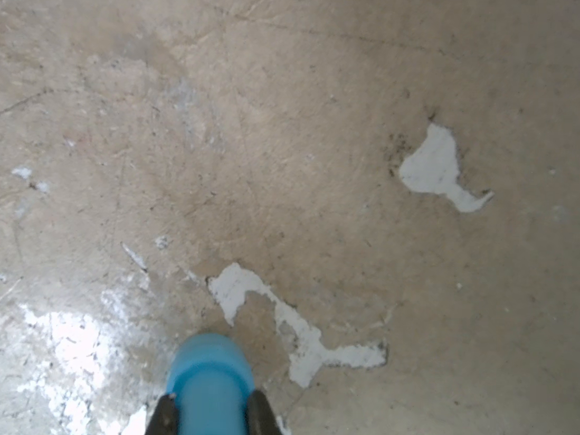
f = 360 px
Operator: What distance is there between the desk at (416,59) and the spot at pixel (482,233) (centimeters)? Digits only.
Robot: 5.6
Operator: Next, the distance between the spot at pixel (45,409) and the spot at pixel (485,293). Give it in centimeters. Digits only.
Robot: 14.7
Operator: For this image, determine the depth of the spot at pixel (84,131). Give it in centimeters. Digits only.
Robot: 9.5
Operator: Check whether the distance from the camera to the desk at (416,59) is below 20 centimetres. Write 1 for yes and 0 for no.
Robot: 1
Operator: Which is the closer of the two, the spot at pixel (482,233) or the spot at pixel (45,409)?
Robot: spot at pixel (45,409)
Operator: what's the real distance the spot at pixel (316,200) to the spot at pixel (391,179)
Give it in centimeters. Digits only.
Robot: 2.5
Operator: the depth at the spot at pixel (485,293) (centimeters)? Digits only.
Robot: 13.6
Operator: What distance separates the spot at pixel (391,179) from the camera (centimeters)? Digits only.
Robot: 12.3
